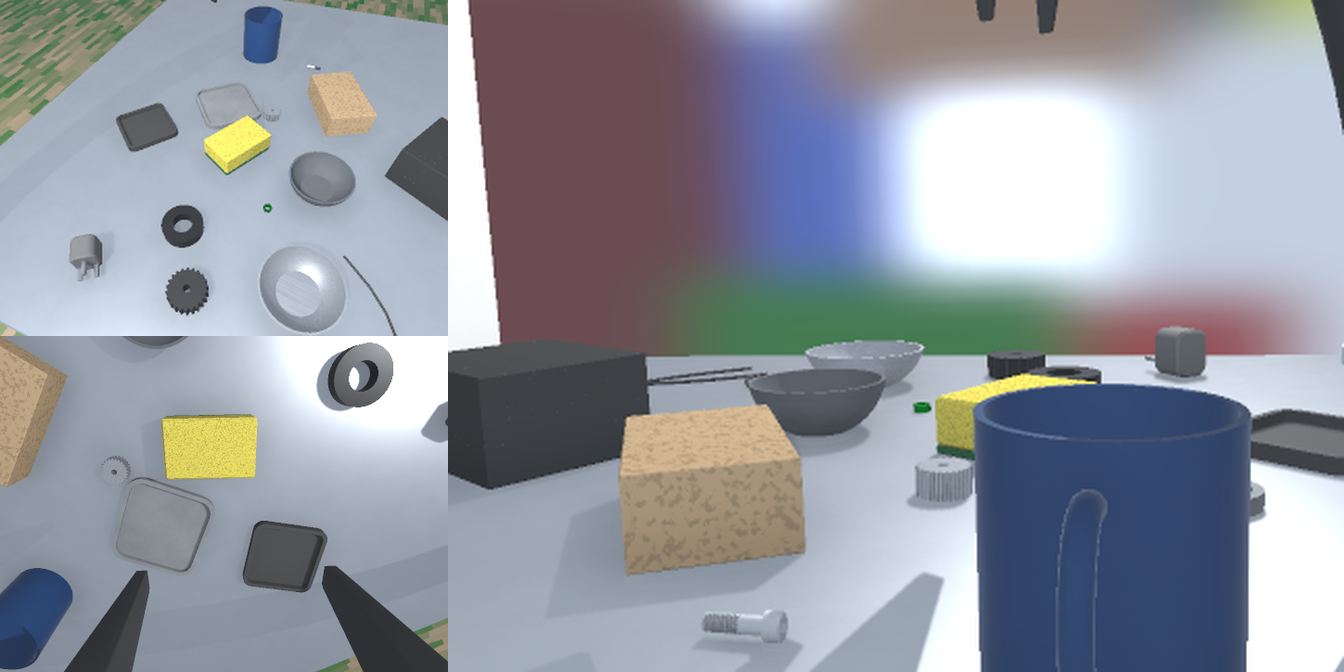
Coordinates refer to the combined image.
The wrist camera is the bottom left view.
**Before grasping the roll of tape, should you move the gripper right?
Options: No | Yes**
Yes

**Which way should you move, and how far in each direction, so you point directly at the mug?
Options: 0.237 metres to the right; 0.197 metres down | 0.237 metres to the right; 0.197 metres up | 0.237 metres to the left; 0.197 metres down | 0.237 metres to the left; 0.197 metres up**
0.237 metres to the left; 0.197 metres down

**what in-plane offset gets the end effector aligned with the box at (10, 407) in the wrist cam view
Options: 0.214 metres to the right; 0.041 metres up | 0.214 metres to the left; 0.041 metres up | 0.214 metres to the left; 0.041 metres down | 0.214 metres to the right; 0.041 metres down**
0.214 metres to the left; 0.041 metres up

**For the next grasp on the gear, shift left or shift right?
Options: right | left**
left

**quick check: the tray at (162, 527) left or right of the tool tip
Options: right | left**
left

**Based on the hand-eye camera, up or down to aim at the roll of tape?
Options: down | up**
up

**State the distance between the gripper fingertips and the sponge at (210, 447).
Options: 0.249 metres | 0.150 metres**
0.249 metres

